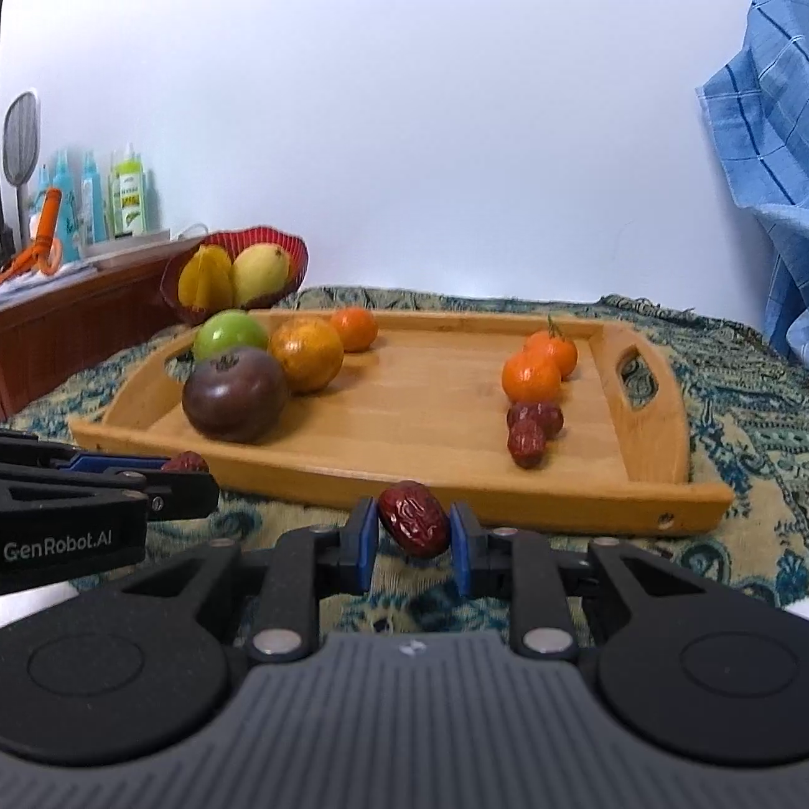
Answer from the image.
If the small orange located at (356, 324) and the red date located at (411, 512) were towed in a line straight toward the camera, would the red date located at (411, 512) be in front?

yes

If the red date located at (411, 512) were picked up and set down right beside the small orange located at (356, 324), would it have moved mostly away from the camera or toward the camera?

away from the camera

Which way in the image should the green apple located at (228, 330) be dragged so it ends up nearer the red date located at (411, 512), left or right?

right

